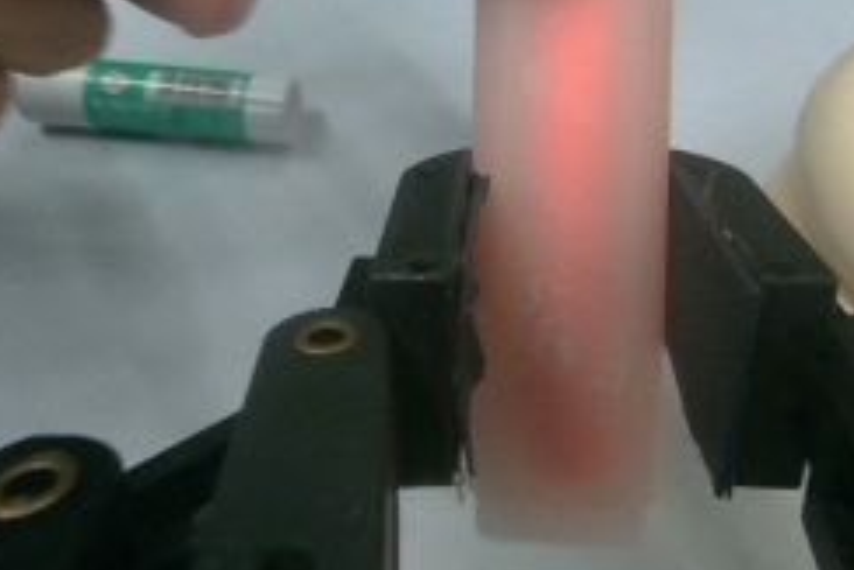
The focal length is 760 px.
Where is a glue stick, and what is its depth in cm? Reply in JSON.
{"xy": [572, 50], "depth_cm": 8.7}
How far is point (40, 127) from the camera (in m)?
0.279
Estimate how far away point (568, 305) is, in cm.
8.5
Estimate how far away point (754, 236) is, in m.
0.078
